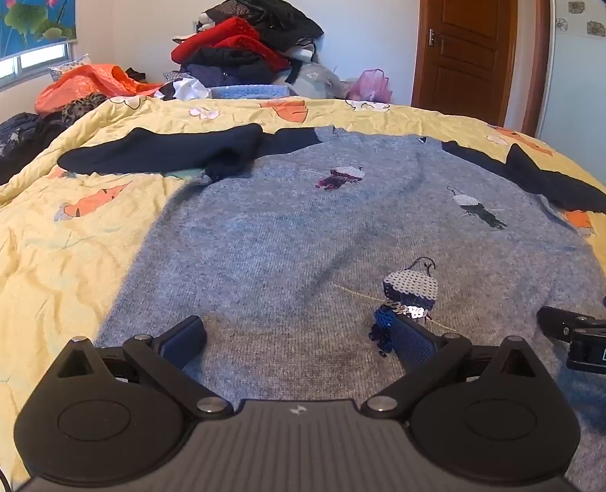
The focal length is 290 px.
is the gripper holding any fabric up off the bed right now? No, the fabric is lying flat on the bed.
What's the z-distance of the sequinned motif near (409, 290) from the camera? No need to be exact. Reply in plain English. About 6 inches from the camera.
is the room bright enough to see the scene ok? Yes, it's well lit and the main things are easy to see.
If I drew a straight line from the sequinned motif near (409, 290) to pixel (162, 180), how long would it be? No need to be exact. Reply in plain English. roughly 10 inches
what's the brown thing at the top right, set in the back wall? It's a brown wooden door.
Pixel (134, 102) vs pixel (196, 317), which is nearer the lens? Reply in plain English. Pixel (196, 317) is nearer.
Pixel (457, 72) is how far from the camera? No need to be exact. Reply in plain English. That's 69 inches.
